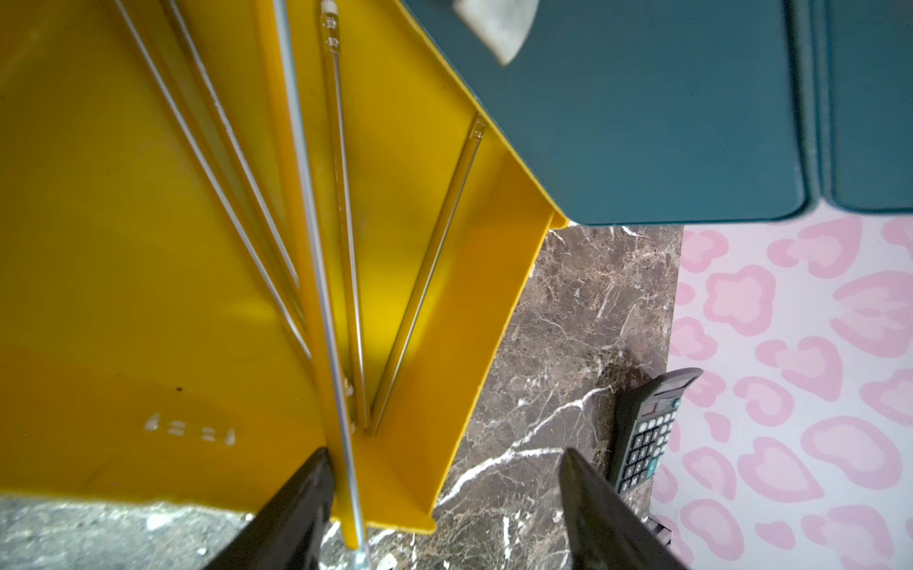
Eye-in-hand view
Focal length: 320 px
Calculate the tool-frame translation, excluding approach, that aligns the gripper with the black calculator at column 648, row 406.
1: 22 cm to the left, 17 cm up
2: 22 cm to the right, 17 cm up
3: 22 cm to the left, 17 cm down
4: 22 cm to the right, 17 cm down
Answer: 4: 22 cm to the right, 17 cm down
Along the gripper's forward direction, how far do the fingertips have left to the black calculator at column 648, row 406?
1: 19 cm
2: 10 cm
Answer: 1: 19 cm
